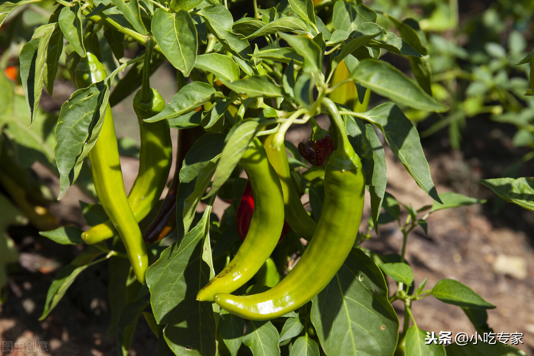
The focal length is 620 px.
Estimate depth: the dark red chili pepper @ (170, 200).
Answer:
44.5 cm
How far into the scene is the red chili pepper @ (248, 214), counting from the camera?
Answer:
40.7 cm
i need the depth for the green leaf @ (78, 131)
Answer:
36.8 cm
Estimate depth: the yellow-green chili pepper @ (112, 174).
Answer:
40.4 cm
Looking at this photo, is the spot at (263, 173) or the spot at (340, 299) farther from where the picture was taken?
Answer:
the spot at (340, 299)
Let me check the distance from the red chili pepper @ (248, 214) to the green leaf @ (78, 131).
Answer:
12.0 cm
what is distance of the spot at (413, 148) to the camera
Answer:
34.2 cm
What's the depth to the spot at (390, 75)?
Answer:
30.8 cm
